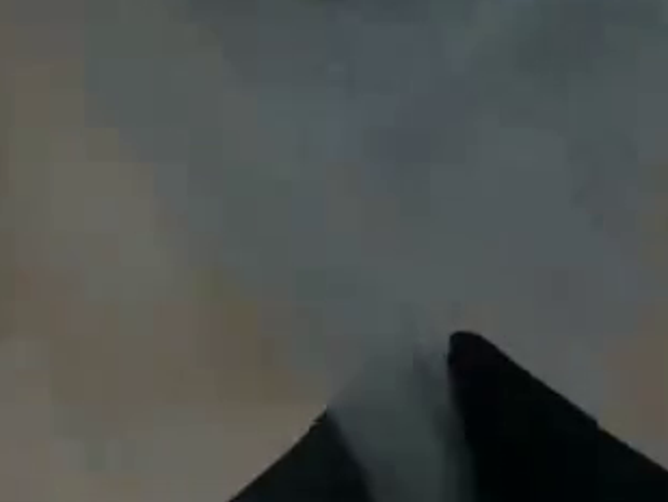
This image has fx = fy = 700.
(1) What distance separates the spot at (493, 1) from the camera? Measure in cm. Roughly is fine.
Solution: Somewhere near 18 centimetres.
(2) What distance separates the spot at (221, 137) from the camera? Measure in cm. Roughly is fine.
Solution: Somewhere near 18 centimetres.
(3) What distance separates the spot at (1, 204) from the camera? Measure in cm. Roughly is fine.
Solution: Somewhere near 18 centimetres.
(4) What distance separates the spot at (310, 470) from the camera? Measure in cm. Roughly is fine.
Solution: Somewhere near 6 centimetres.
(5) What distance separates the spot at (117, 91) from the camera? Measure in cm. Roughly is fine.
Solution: Somewhere near 18 centimetres.
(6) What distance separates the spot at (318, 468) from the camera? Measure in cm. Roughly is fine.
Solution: Somewhere near 6 centimetres.
